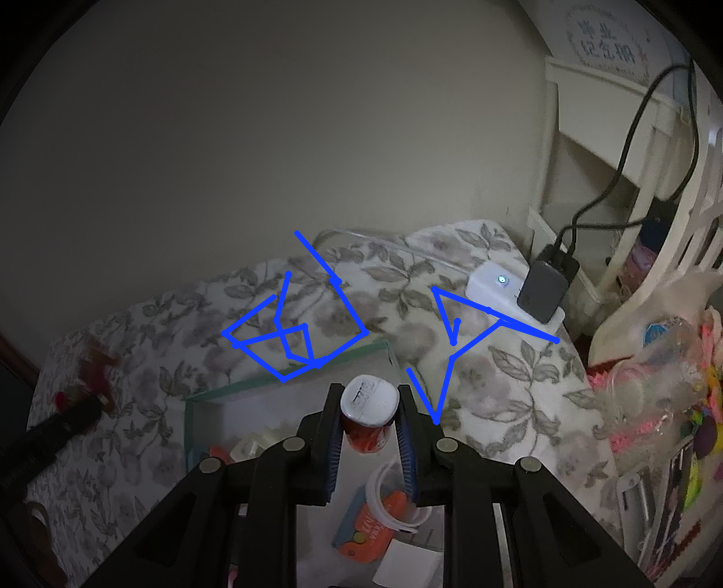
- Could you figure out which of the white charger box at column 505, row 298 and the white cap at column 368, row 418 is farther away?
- The white charger box
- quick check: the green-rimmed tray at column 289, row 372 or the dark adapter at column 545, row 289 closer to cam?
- The dark adapter
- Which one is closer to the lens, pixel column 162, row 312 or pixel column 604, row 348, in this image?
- Pixel column 604, row 348
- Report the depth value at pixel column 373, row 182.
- 36.7 cm
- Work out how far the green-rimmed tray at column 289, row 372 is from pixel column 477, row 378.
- 18.4 cm
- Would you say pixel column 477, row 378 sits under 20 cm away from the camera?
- Nope
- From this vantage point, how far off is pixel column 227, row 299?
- 37.1 cm
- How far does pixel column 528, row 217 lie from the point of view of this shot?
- 40.8 cm
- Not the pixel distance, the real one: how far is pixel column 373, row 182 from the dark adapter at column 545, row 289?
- 27.4 cm
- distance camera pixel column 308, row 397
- 26.3 cm
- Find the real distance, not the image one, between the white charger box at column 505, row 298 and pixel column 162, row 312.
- 51.2 cm
